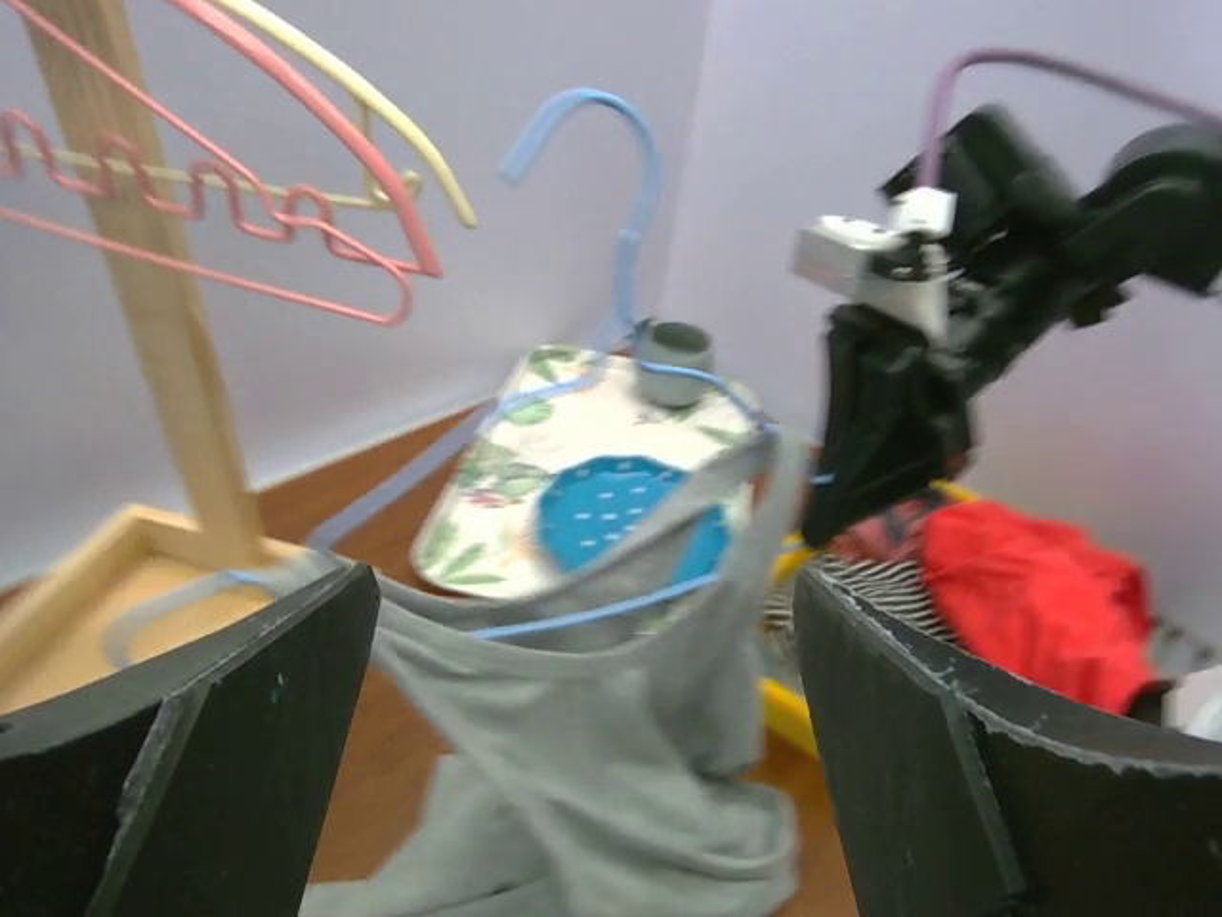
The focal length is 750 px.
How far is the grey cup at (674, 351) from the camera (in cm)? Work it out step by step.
True size ~ 11.1 cm
Edge pixels: (674, 321), (674, 407)
Apparent size = 407 - 321 = 86 px
Depth = focal length * true size / apparent size = 750 * 11.1 / 86 = 96.8 cm
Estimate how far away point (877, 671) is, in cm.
10.1
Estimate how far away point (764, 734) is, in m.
0.610
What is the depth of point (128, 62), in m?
0.373
